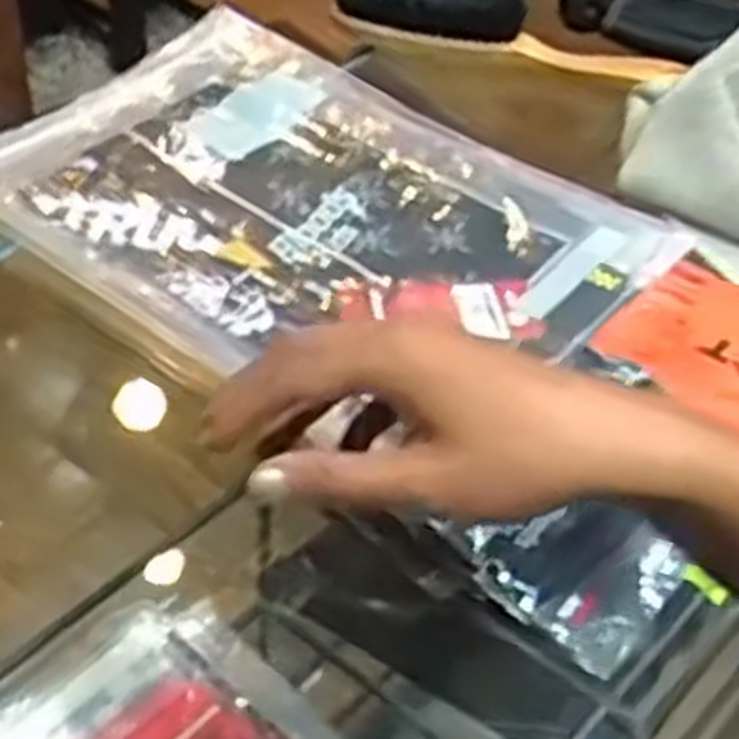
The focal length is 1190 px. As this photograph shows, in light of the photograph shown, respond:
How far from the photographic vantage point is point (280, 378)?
451 mm

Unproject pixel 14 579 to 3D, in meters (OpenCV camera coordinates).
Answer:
(-0.584, 0.344, 1.901)

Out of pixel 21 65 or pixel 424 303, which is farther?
pixel 21 65

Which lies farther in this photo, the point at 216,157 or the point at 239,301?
the point at 216,157

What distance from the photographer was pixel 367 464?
0.44 metres

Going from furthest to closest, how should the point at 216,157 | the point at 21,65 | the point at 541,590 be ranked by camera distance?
the point at 21,65
the point at 541,590
the point at 216,157

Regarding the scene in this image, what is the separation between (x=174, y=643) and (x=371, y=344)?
517 mm

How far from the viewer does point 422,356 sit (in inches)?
17.04

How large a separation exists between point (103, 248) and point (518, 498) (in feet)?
0.95

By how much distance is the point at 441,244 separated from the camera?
25.37 inches

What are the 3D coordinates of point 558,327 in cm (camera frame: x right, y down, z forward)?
(9.2, -2.0, 60.0)

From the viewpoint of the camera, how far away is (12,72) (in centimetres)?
273.7

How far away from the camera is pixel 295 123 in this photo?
71.9 centimetres

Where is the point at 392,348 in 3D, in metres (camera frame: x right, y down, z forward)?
(0.008, -0.007, 0.432)

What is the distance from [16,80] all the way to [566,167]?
220.9cm

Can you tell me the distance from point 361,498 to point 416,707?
2.190ft

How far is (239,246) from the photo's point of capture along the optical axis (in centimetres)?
62.5

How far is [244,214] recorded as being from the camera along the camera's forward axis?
0.65 metres

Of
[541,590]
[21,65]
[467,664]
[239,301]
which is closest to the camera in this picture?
[239,301]

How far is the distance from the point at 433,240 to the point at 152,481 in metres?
0.53

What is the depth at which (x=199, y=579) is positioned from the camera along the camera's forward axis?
1.13 meters

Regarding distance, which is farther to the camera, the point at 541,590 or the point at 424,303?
the point at 541,590

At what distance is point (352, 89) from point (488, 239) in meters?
0.15
